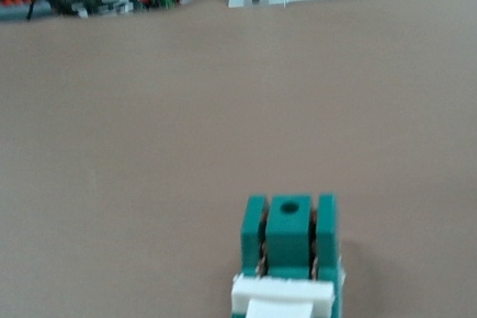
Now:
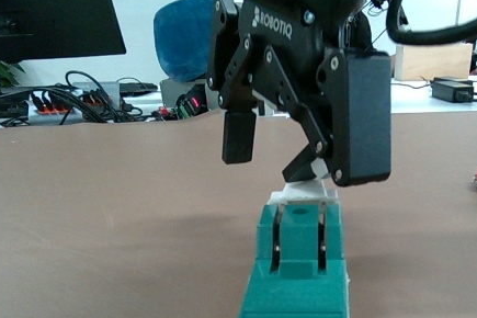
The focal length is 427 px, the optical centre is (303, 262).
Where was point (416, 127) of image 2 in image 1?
[436, 16]
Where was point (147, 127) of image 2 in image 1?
[125, 23]
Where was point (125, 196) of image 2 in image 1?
[107, 139]
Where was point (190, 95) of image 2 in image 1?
out of view
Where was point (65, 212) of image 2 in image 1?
[44, 164]
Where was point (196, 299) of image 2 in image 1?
[187, 292]
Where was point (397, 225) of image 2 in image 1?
[404, 178]
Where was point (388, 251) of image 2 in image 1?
[392, 219]
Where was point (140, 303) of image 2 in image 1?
[130, 297]
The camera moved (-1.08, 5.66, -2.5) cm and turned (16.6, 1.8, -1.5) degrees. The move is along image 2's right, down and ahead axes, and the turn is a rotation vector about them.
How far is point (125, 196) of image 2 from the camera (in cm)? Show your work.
Match in image 1: (107, 139)
Lens distortion: small
Corrected for the turn = (107, 139) rotated by (-16.6, -1.8, 1.5) degrees = (101, 260)
Parallax in y = 260 - 196 = 64 px
Pixels from centre = 260 - 262 = -2 px
Depth = (focal length * move down - pixels from centre * move ahead) / parallax = (427 * 5.66 - (-2) * (-2.5)) / 64 = (2416.82 - 5) / 64 = 2411.82 / 64 = 37.7 cm
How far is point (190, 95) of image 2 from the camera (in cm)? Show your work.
Match in image 1: out of view, so can't triangulate
Depth by eye ~ 77.4 cm
